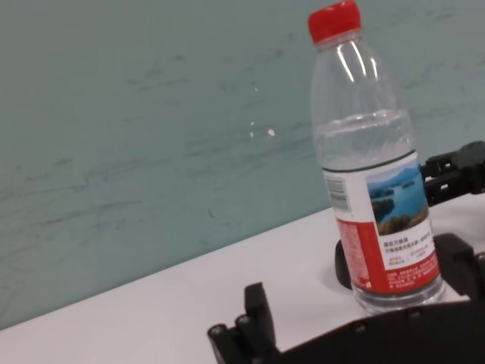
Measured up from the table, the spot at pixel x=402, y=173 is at 11.9 centimeters.
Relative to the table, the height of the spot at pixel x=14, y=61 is 27.5 centimeters.
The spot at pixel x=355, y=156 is 13.7 centimeters above the table.
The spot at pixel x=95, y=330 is 0.0 centimeters above the table.
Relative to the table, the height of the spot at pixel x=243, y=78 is 19.6 centimeters.
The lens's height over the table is 20.5 centimeters.
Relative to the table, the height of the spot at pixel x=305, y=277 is 0.0 centimeters.
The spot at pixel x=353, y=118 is 15.9 centimeters above the table.
